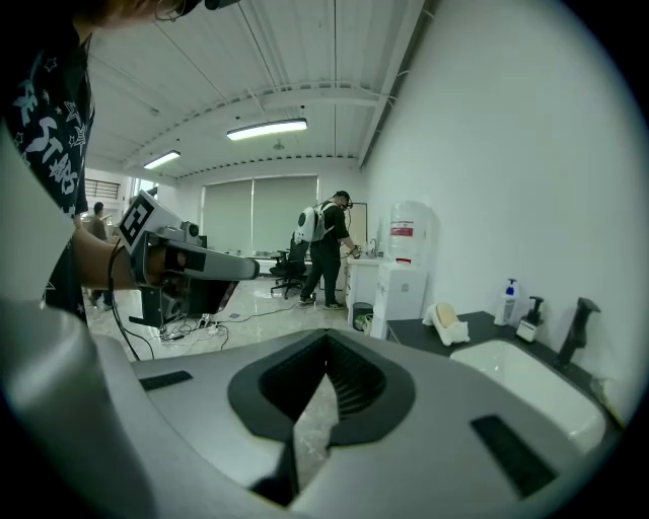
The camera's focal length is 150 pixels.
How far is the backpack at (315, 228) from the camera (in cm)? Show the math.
True span ≈ 41.4 cm
Opposite edges: (312, 207), (317, 240)
Apparent span = √((317 − 312)² + (240 − 207)²) = 33 px
Depth = focal length × true span ÷ apparent span = 150 × 41.4 ÷ 33 = 188.2 cm
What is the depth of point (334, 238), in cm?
182.9
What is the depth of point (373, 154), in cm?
239.0
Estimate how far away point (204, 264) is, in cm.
12.9
